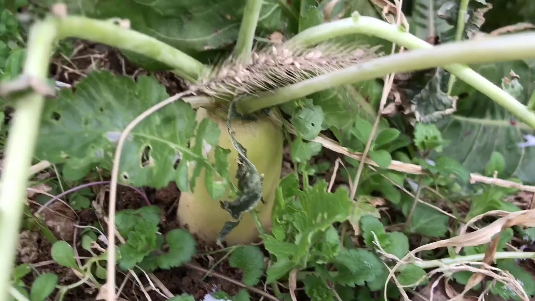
For the purple stem at <89, 185> versus the grass seed head bristle, closer to the camera is the grass seed head bristle.
The depth of the point at <498, 140> is 584 millimetres.
A string stretched from the point at <41, 219> to the turnip root at <259, 155> would measure 178 millimetres.
Looking at the turnip root and the green plant stalk at <129, 43>, the camera sits closer to the green plant stalk.
Between the point at <450, 133> and the green leaf cluster at <146, 142>, the object deeper in the scene is the point at <450, 133>.
The vector from the purple stem at <89, 185> to the grass seed head bristle at <278, 67> has a length of 195 millimetres.
The image puts the point at <60, 151> at a depth of 390 millimetres.
A string stretched from the green leaf cluster at <146, 142> to the green plant stalk at <129, 43> would measure 64 millimetres.
